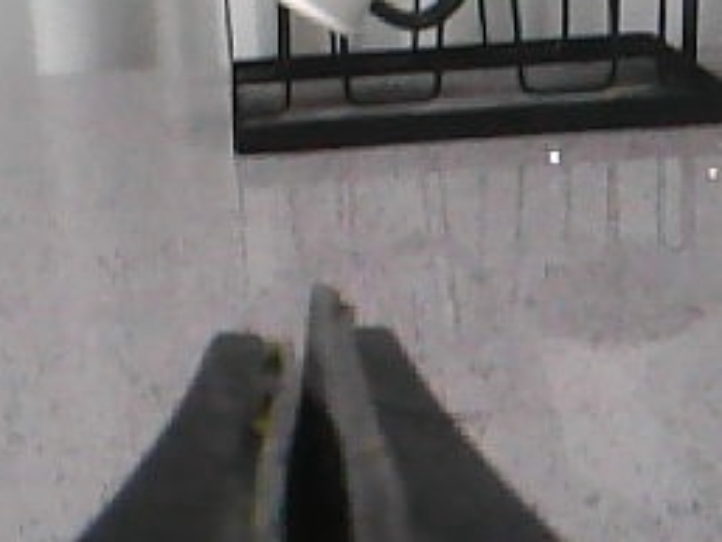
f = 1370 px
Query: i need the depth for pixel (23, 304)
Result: 46.3 centimetres
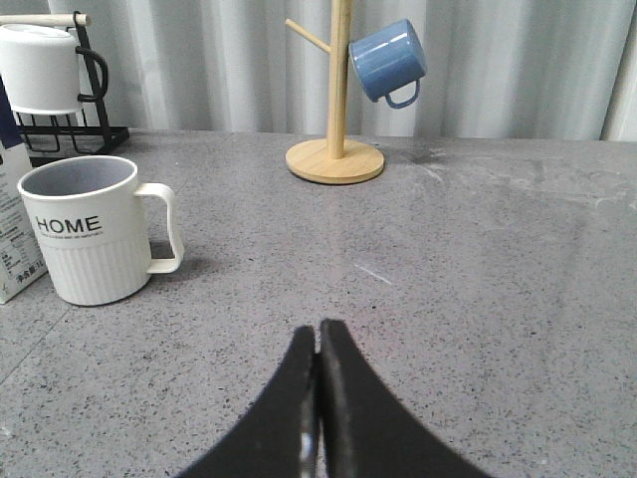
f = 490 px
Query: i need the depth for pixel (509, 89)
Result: 71.7 centimetres
